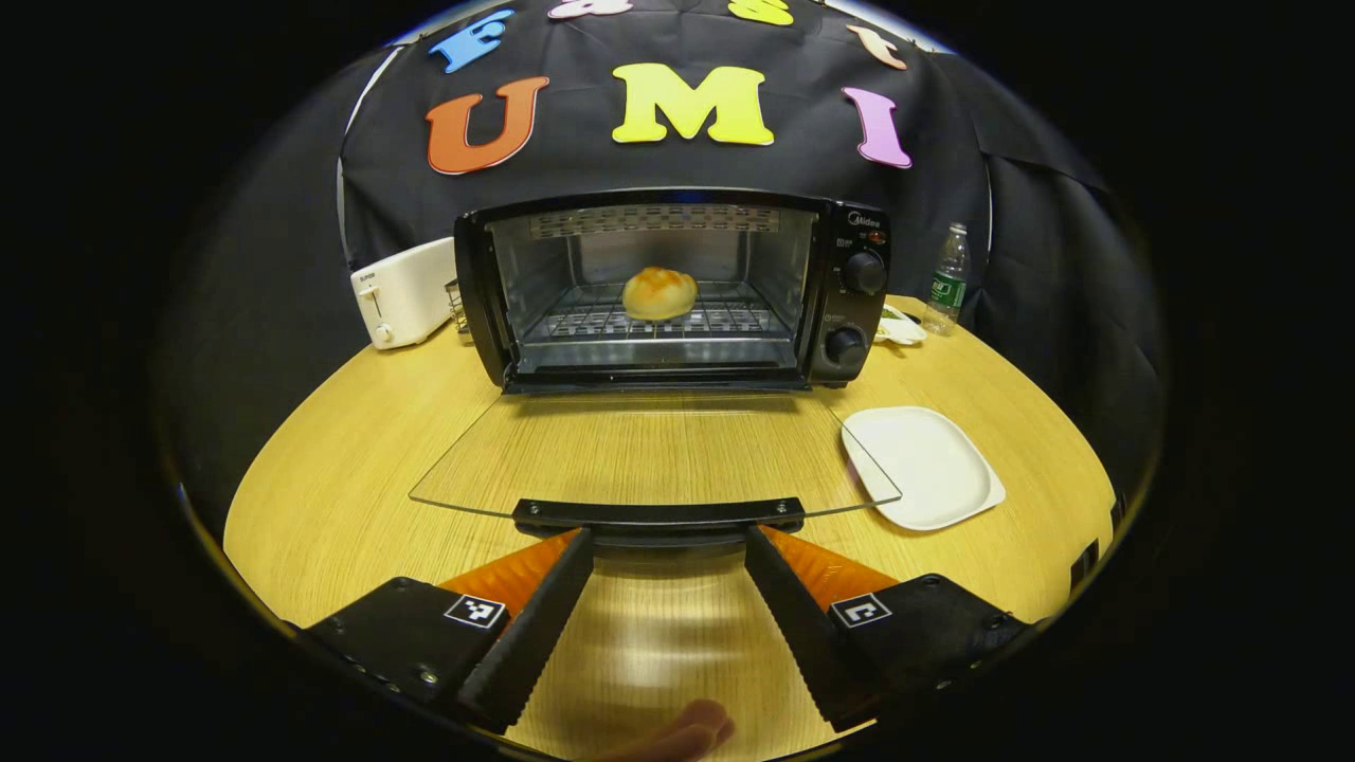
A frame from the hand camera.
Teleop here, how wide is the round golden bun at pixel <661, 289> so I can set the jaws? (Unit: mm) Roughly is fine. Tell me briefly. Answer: About 67 mm.
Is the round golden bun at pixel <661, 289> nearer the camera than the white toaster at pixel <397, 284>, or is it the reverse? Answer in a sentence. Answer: The round golden bun is nearer.
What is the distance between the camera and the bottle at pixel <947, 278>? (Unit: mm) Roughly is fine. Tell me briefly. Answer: Roughly 349 mm from the viewpoint.
